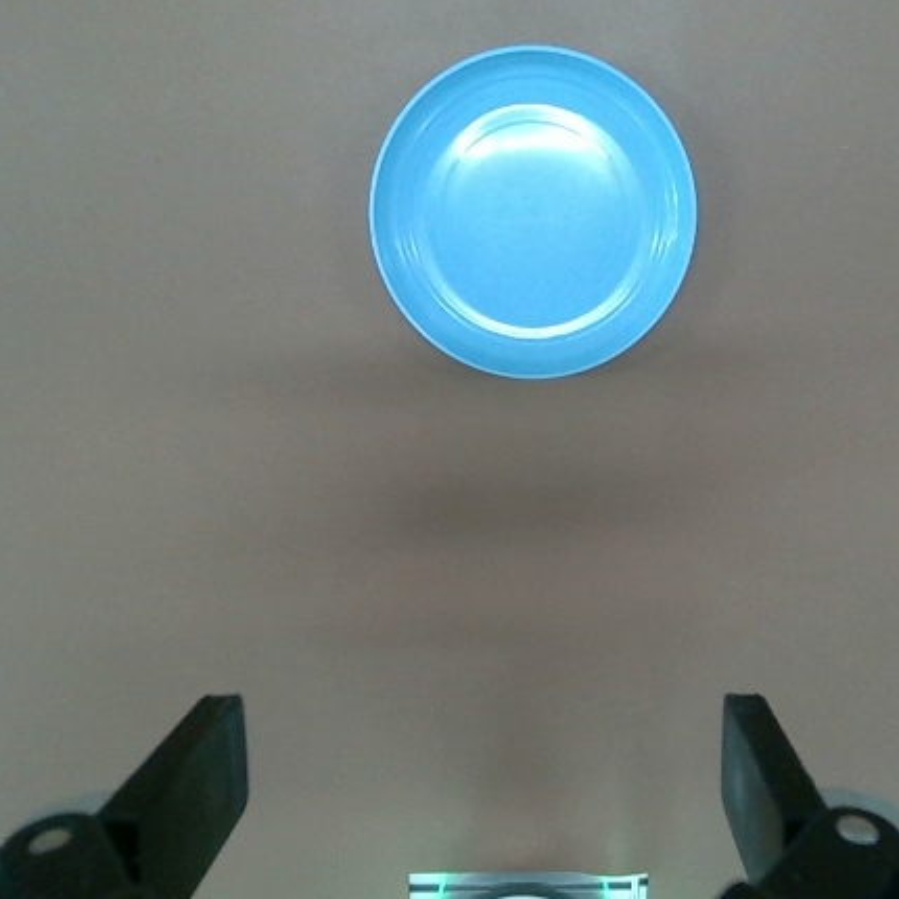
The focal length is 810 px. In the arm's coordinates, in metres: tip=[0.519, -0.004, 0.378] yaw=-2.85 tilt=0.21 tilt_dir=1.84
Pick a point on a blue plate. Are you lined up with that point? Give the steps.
Blue plate: at (534, 208)
Spot straight below the gripper: (523, 331)
Gap right in the image ≈ 0.009 m
Gap up in the image ≈ 0.077 m
Image right, in the arm's axes = (cos(yaw), sin(yaw)) = (cos(-2.85), sin(-2.85)) = (-0.958, -0.287)
Image up, in the arm's axes = (-sin(yaw), cos(yaw)) = (0.287, -0.958)
Move = gap right × image right + gap up × image up = 0.009 × (-0.958, -0.287) + 0.077 × (0.287, -0.958) = (0.013, -0.076) m
Goal = tip + move = (0.519, -0.004) + (0.013, -0.076) = (0.532, -0.080) m
Distance to move = √(0.013² + (-0.076)²) = 0.077 m
Lined up (within 0.02 m)? 0.077 ≥ 0.02, so no
